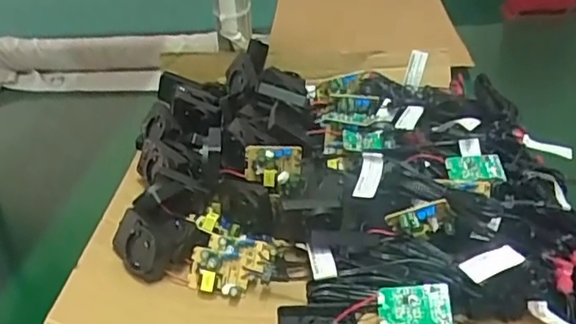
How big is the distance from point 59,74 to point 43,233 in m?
0.347

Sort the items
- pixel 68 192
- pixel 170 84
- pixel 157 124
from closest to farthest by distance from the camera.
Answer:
pixel 157 124 → pixel 170 84 → pixel 68 192

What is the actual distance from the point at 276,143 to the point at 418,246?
0.168m

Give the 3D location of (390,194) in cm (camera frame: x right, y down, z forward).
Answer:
(8.6, 2.7, 51.2)

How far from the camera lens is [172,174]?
1.860 ft

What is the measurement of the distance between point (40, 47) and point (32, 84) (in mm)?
59

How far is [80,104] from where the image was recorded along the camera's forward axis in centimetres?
93.4

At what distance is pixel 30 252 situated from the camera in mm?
1162

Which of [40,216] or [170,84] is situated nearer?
[170,84]

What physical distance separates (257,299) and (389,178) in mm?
150

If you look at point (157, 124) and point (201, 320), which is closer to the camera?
point (201, 320)

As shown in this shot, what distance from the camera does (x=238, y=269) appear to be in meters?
0.506

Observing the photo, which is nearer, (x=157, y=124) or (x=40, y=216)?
(x=157, y=124)

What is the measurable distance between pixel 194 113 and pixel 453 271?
1.097ft

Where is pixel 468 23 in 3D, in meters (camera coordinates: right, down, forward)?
(0.672, -0.519, 2.271)

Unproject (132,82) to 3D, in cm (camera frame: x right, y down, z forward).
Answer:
(-23.0, -11.8, 88.9)

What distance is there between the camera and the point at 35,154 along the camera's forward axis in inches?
40.66

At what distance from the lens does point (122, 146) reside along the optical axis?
0.980 metres

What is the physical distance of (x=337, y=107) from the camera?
630 millimetres

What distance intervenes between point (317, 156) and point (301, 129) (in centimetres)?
4.5

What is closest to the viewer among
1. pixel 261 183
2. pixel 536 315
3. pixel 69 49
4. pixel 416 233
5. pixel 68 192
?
pixel 536 315

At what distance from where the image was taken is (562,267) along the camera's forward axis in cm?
47.3

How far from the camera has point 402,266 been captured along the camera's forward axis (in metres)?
0.479
